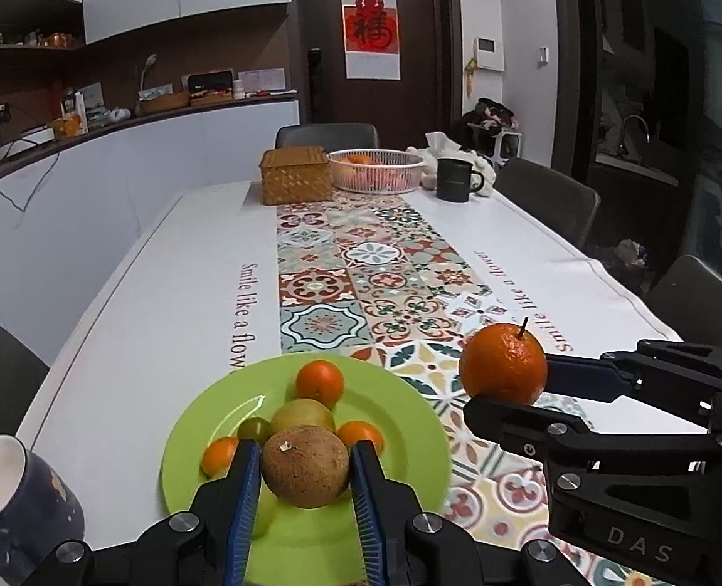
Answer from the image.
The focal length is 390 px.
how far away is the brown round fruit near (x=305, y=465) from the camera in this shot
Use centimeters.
I'd estimate 10.2 centimeters.
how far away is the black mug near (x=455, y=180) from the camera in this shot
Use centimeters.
I'd estimate 87.4 centimeters.
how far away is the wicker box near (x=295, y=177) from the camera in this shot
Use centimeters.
I'd estimate 82.6 centimeters.
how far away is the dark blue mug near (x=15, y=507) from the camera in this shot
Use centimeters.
I'd estimate 13.1 centimeters.
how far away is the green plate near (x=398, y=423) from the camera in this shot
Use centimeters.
I'd estimate 30.0 centimeters.
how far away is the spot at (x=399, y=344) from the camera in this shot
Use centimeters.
I'd estimate 41.3 centimeters.
